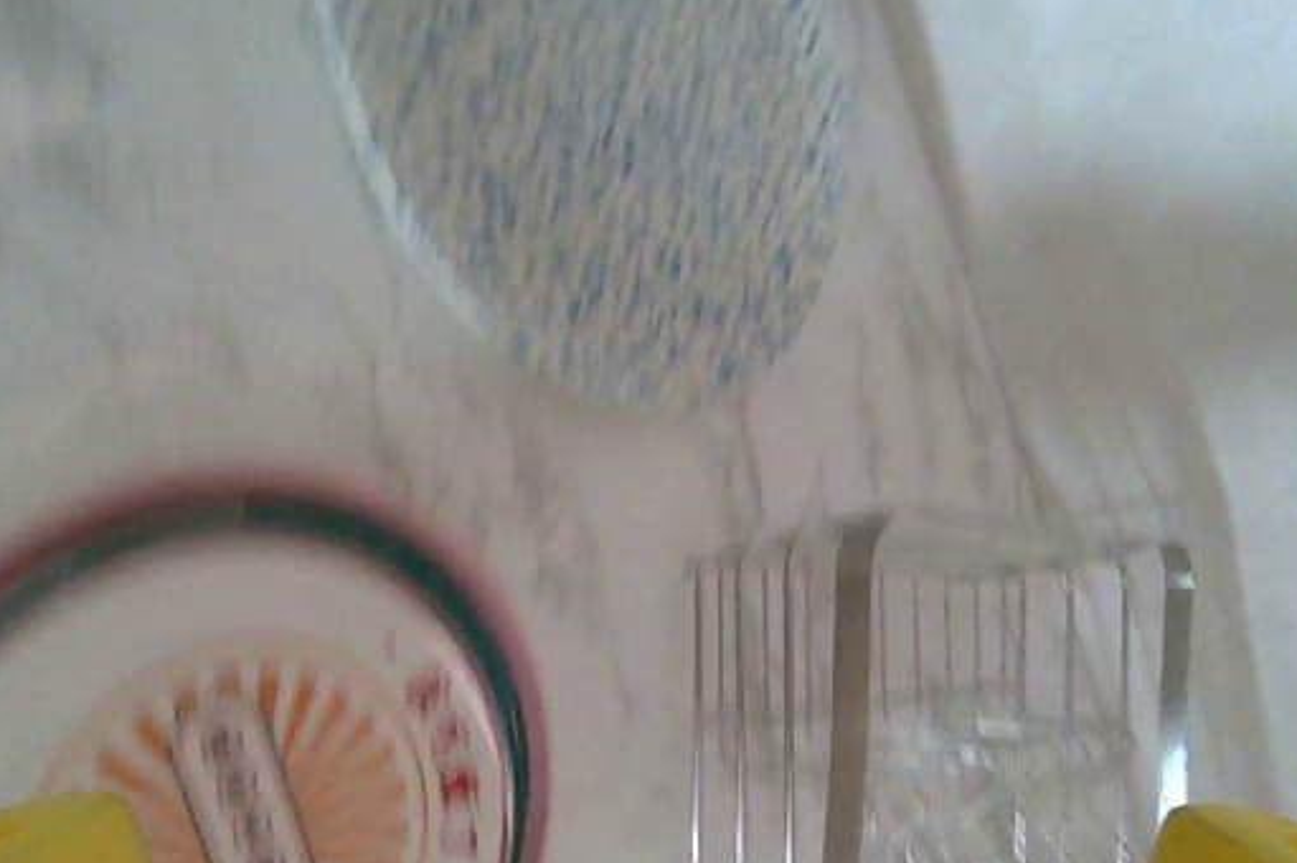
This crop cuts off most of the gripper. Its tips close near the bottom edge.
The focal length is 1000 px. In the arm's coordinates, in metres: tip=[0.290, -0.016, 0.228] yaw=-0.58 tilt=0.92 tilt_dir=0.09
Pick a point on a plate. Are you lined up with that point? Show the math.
Plate: at (260, 661)
Spot straight below the gripper: (54, 661)
Gap right in the image ≈ 0.053 m
Gap up in the image ≈ -0.005 m
Image right, in the arm's axes = (cos(yaw), sin(yaw)) = (cos(-0.58), sin(-0.58)) = (0.836, -0.548)
Image up, in the arm's axes = (-sin(yaw), cos(yaw)) = (0.548, 0.836)
Move = gap right * image right + gap up * image up = 0.053 * (0.836, -0.548) + (-0.005) * (0.548, 0.836) = (0.042, -0.033) m
Goal = tip + move = (0.290, -0.016) + (0.042, -0.033) = (0.332, -0.049) m
Length of the move = sqrt(0.042^2 + (-0.033)^2) = 0.053 m
Lined up (within 0.02 m)? 0.053 >= 0.02, so no
